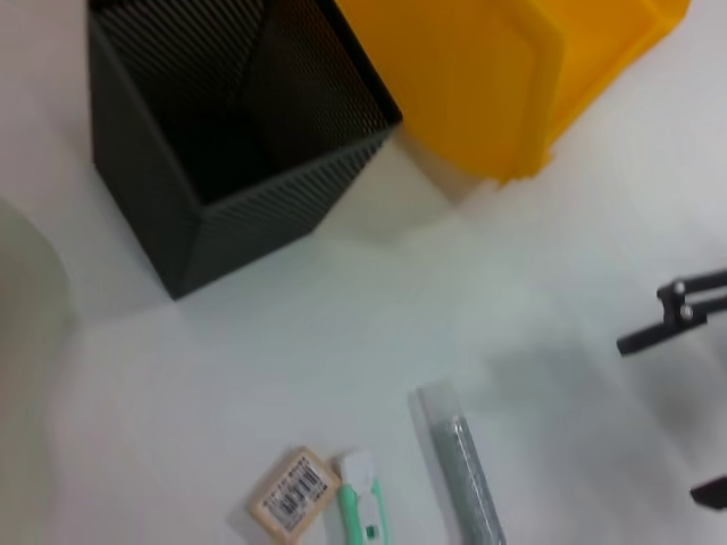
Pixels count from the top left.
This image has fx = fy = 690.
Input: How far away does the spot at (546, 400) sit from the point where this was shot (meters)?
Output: roughly 0.333 meters
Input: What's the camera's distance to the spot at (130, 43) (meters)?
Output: roughly 0.227 meters
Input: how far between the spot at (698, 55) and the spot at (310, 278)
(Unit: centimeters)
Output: roughly 30.0 centimeters
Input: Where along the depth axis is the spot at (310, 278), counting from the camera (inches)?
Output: roughly 12.3 inches
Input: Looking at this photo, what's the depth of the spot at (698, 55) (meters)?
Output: roughly 0.437 meters
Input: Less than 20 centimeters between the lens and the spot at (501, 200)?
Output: no
